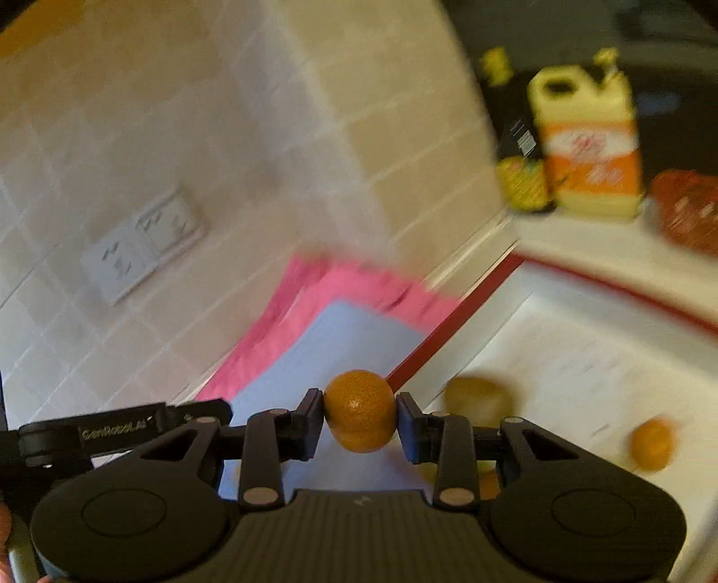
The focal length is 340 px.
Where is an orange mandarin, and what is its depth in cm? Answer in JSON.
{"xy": [360, 411], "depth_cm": 11.9}
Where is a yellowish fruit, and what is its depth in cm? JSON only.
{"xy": [478, 397], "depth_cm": 23.7}
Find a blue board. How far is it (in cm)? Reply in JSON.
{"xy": [346, 337], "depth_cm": 43.1}
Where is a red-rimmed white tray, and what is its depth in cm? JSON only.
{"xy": [584, 359], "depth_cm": 25.5}
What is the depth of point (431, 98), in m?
0.350
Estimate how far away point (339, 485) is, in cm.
28.4
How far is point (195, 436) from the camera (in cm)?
7.9
